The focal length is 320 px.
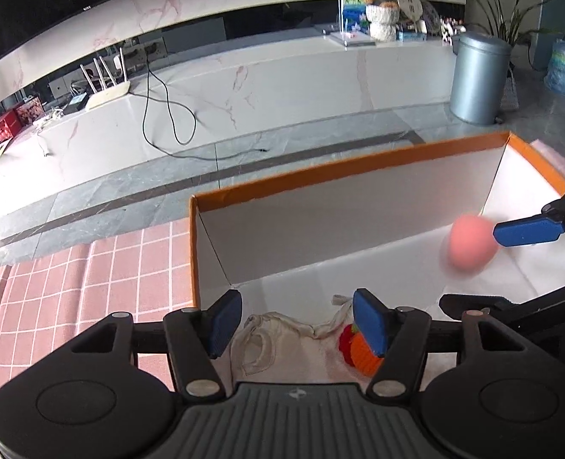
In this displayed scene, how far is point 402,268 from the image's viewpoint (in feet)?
0.937

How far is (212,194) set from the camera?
21.3cm

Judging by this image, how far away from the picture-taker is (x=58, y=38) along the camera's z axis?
921 millimetres

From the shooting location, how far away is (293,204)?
0.779ft

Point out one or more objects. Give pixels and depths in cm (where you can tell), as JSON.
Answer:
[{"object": "white marble TV bench", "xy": [274, 81], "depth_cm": 111.6}, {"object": "pink checked mat", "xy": [62, 289], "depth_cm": 30.8}, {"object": "grey metal bin", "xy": [480, 77], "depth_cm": 102.3}, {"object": "pink soft ball", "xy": [470, 245]}, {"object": "cream drawstring cloth bag", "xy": [266, 332], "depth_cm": 22.3}]

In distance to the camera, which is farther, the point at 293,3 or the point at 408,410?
the point at 293,3

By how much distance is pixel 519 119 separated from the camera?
119.5 centimetres

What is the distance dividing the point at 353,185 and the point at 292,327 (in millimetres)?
117

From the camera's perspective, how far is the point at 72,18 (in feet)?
2.910

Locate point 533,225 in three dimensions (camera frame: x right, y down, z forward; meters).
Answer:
(0.150, -0.002, 0.147)

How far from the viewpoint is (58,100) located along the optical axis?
1108 millimetres

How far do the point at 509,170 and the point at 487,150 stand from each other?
0.124 feet

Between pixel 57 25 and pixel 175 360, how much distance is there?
5.004 ft

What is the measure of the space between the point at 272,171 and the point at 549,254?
37.38 inches

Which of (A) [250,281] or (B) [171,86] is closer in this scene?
(A) [250,281]

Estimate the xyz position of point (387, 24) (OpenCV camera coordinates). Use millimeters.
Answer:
(438, -871, 1088)

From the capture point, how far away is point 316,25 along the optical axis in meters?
1.212

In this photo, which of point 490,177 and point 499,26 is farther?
point 499,26
